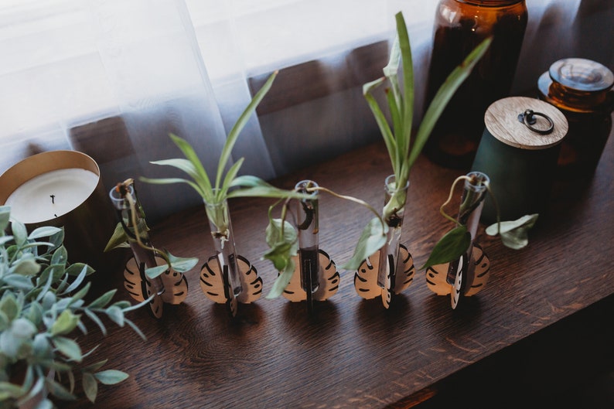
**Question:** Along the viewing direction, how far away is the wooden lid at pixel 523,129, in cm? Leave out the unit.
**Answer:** 64.0

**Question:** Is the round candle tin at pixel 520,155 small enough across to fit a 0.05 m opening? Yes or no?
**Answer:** No.

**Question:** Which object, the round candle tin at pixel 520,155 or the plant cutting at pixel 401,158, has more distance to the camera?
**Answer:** round candle tin

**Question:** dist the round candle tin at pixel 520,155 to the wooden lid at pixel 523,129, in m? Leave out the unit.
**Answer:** 0.026

